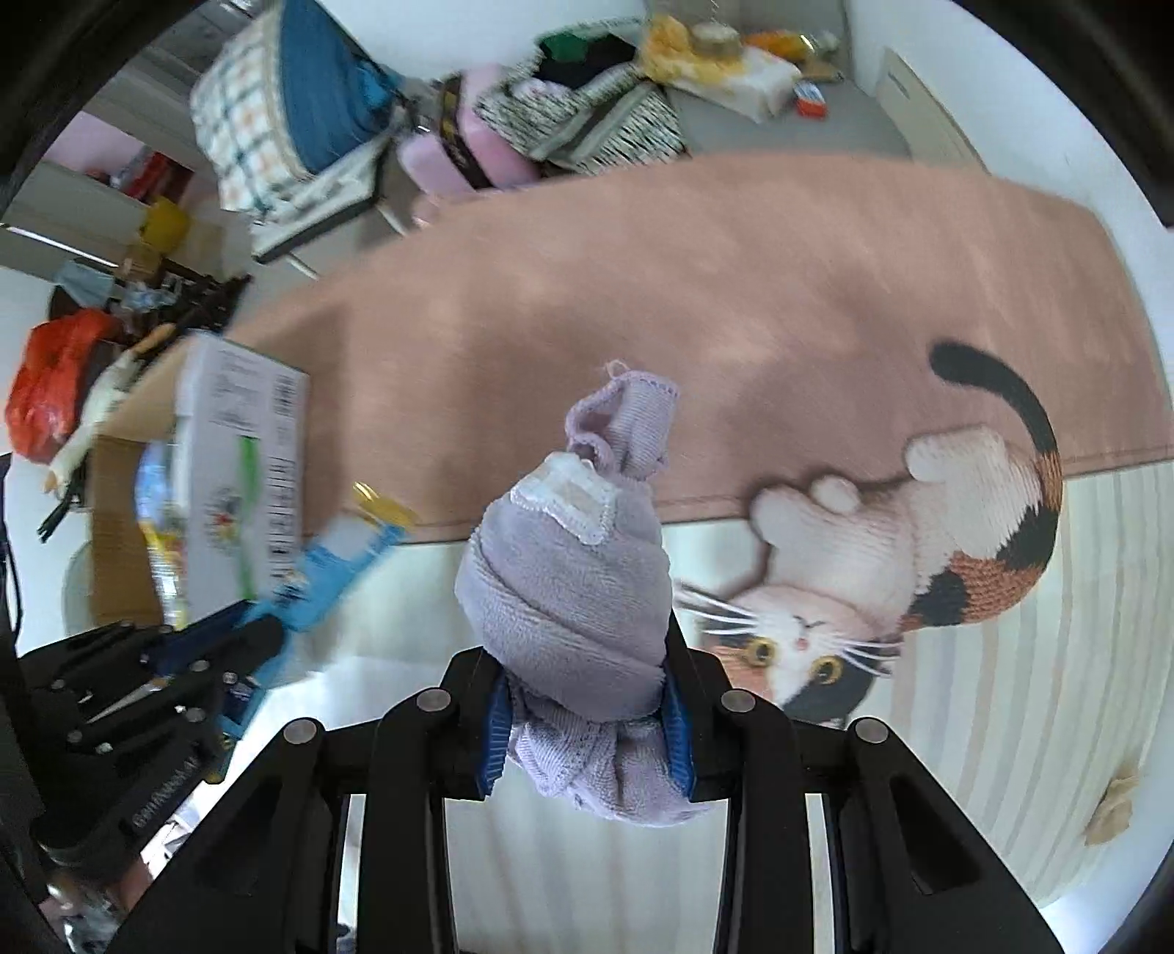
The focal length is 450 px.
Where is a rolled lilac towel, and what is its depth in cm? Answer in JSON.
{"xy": [573, 588], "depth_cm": 8.8}
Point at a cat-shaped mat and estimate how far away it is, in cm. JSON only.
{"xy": [918, 558], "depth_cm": 19.0}
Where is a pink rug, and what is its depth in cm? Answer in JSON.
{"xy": [734, 294], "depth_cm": 22.4}
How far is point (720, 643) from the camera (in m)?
0.216
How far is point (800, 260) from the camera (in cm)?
21.5
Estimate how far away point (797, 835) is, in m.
0.043
